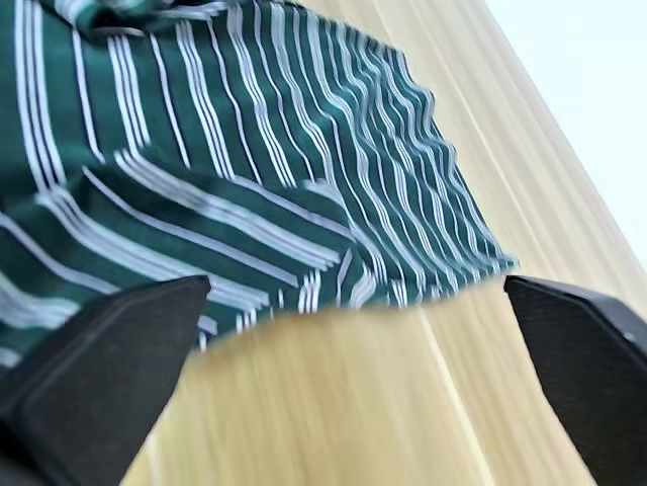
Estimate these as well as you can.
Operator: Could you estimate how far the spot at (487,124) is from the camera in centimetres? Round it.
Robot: 51 centimetres
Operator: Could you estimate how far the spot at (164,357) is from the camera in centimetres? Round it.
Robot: 7 centimetres
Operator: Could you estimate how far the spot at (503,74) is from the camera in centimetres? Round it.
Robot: 65 centimetres
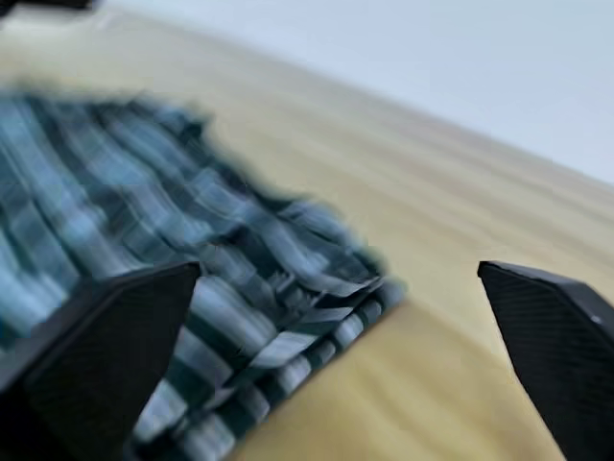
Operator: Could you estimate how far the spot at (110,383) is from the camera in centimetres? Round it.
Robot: 6 centimetres
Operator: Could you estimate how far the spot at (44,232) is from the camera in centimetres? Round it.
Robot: 16 centimetres
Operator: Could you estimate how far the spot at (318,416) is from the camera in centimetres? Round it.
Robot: 13 centimetres
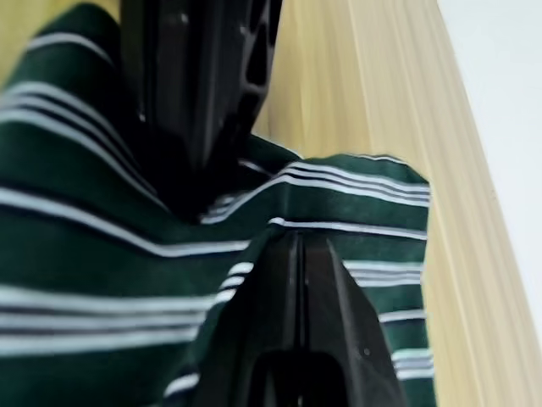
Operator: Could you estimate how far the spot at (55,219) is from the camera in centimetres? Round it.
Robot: 7 centimetres
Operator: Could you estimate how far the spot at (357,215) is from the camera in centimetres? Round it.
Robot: 12 centimetres
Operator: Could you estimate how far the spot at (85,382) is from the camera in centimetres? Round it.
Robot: 6 centimetres
